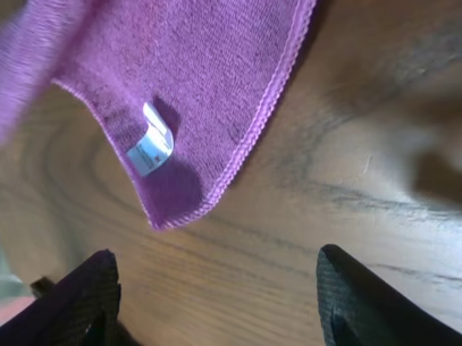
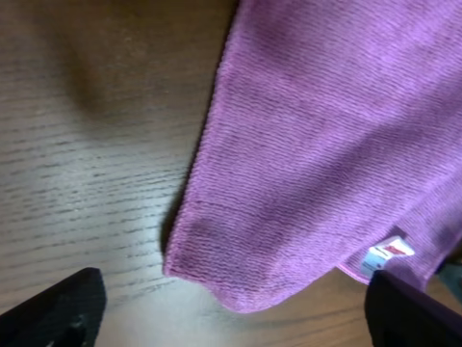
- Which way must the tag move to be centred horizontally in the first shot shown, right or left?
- right
